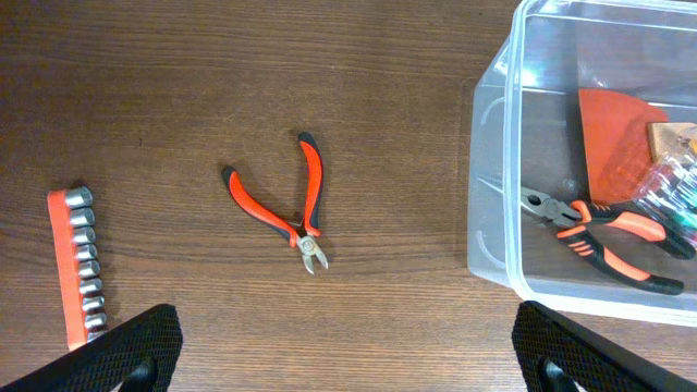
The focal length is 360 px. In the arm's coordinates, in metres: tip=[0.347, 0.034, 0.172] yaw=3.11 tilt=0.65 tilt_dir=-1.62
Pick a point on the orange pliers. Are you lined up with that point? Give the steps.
Orange pliers: pixel (301, 240)
Going straight down, the gripper lands at: (345, 285)
Offset right in the image ~ -0.035 m
Offset up in the image ~ 0.034 m
Image right, in the arm's axes = (cos(yaw), sin(yaw)) = (cos(3.11), sin(3.11)) = (-1.000, 0.032)
Image up, in the arm's axes = (-sin(yaw), cos(yaw)) = (-0.032, -1.000)
Move = offset right * image right + offset up * image up = -0.035 * (-1.000, 0.032) + 0.034 * (-0.032, -1.000) = (0.034, -0.035) m
Goal = tip + move = (0.347, 0.034) + (0.034, -0.035) = (0.381, -0.001) m
Distance to move = sqrt(0.034**2 + (-0.035)**2) = 0.049 m
Lined up (within 0.02 m)? 0.049 >= 0.02, so no
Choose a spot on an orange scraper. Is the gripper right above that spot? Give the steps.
Orange scraper: pixel (618, 115)
Going straight down, the gripper lands at: (345, 285)
Offset right in the image ~ 0.232 m
Offset up in the image ~ 0.143 m
Image right, in the arm's axes = (cos(yaw), sin(yaw)) = (cos(3.11), sin(3.11)) = (-1.000, 0.032)
Image up, in the arm's axes = (-sin(yaw), cos(yaw)) = (-0.032, -1.000)
Move = offset right * image right + offset up * image up = 0.232 * (-1.000, 0.032) + 0.143 * (-0.032, -1.000) = (-0.237, -0.136) m
Goal = tip + move = (0.347, 0.034) + (-0.237, -0.136) = (0.110, -0.102) m
Distance to move = sqrt((-0.237)**2 + (-0.136)**2) = 0.273 m
Lined up (within 0.02 m)? 0.273 >= 0.02, so no
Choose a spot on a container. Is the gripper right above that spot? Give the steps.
Container: pixel (615, 45)
Going straight down, the gripper lands at: (345, 285)
Offset right in the image ~ 0.184 m
Offset up in the image ~ 0.166 m
Image right, in the arm's axes = (cos(yaw), sin(yaw)) = (cos(3.11), sin(3.11)) = (-1.000, 0.032)
Image up, in the arm's axes = (-sin(yaw), cos(yaw)) = (-0.032, -1.000)
Move = offset right * image right + offset up * image up = 0.184 * (-1.000, 0.032) + 0.166 * (-0.032, -1.000) = (-0.189, -0.160) m
Goal = tip + move = (0.347, 0.034) + (-0.189, -0.160) = (0.158, -0.126) m
Distance to move = sqrt((-0.189)**2 + (-0.160)**2) = 0.248 m
Lined up (within 0.02 m)? 0.248 >= 0.02, so no
